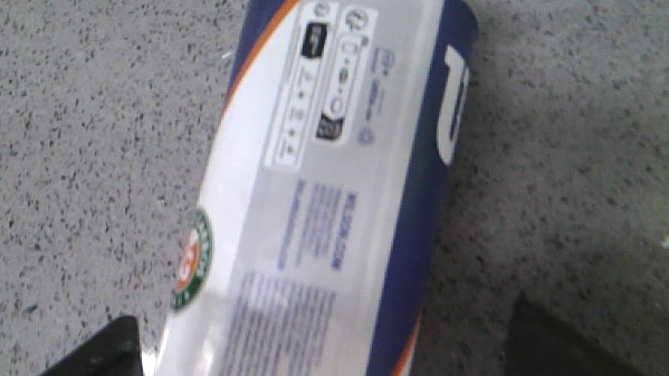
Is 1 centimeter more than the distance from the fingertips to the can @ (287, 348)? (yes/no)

No.

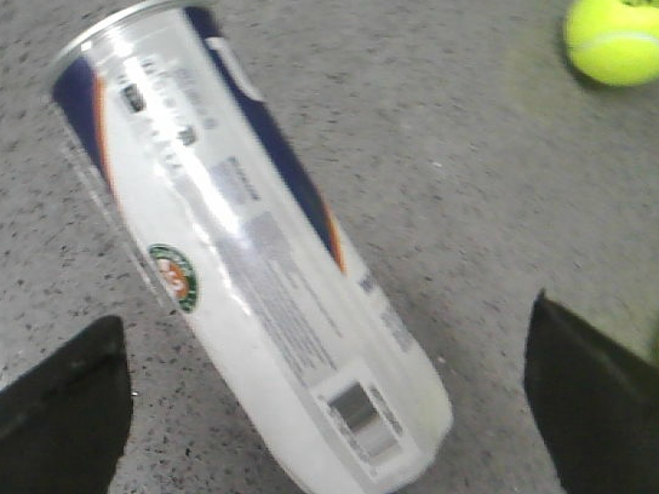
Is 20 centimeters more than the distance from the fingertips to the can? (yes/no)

Yes.

